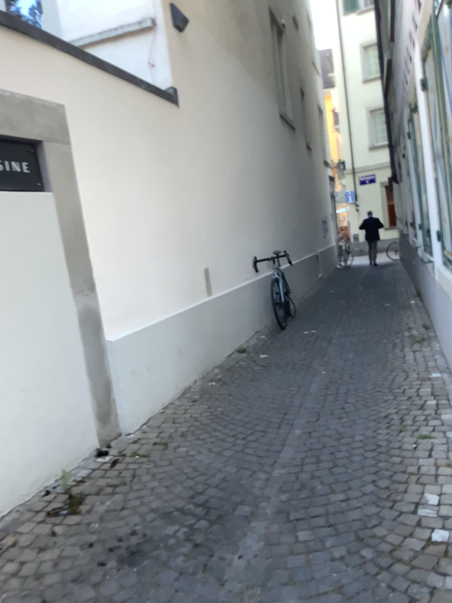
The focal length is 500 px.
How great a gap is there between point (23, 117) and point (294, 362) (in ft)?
10.3

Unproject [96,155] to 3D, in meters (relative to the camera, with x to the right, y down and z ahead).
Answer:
(-0.86, -0.93, 3.34)

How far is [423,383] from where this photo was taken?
355 cm

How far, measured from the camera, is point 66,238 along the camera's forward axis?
2.98 metres

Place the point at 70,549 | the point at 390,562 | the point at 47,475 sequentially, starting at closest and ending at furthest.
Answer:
the point at 390,562, the point at 70,549, the point at 47,475

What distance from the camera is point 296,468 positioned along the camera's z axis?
2.63 meters

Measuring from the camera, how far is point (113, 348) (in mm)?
3295

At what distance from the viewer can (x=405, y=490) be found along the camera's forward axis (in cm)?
222

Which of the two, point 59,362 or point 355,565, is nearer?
point 355,565

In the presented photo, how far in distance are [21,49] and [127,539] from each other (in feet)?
8.52

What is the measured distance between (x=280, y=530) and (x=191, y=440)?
1127 mm

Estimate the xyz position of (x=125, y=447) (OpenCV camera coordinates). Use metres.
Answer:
(-0.62, 0.95, 3.09)

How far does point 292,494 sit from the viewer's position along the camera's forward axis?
2.37 metres

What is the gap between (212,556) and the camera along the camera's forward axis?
1.99m

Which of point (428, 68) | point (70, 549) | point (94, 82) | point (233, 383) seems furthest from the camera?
point (233, 383)

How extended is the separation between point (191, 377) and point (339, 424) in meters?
1.64

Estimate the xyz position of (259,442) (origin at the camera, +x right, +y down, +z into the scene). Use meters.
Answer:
(0.21, 0.90, 3.03)

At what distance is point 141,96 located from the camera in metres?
4.04

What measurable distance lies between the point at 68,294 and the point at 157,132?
76.0 inches

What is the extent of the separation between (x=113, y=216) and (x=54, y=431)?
1485 millimetres

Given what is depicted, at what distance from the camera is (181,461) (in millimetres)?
2836

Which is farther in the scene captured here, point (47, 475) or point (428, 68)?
point (428, 68)
